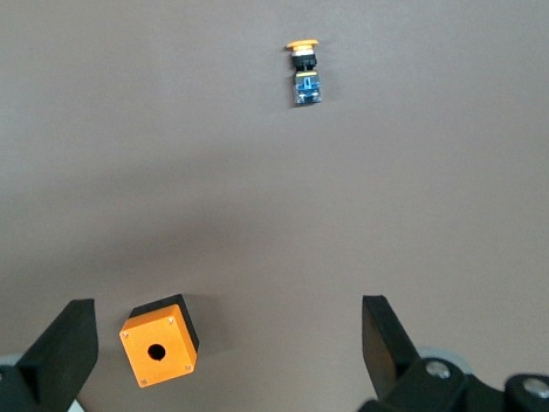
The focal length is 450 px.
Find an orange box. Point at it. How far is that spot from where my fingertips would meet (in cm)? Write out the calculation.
Where the fingertips would meet: pixel (229, 306), depth ≈ 16.4 cm
Orange box: pixel (158, 335), depth ≈ 55.0 cm
Ahead = object depth − fingertip depth = 55.0 − 16.4 = 38.6 cm
Right of the fingertips ≈ -11.2 cm
Down from the fingertips ≈ 17.7 cm
Distance = √(ahead² + right² + down²) = √(38.6² + (-11.2)² + 17.7²) = 43.9 cm
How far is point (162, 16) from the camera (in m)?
0.568
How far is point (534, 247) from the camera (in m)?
0.602
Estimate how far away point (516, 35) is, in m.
0.572
